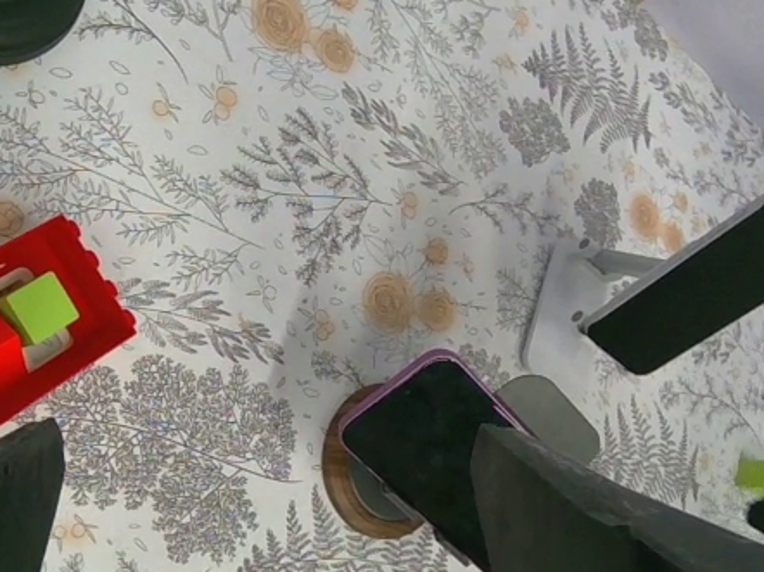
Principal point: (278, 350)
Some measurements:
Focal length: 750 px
With axes x right, y down, z forward, give the vector in centimeters that goes from the camera to the phone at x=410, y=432. Answer: 6.4, 4.0, 36.2
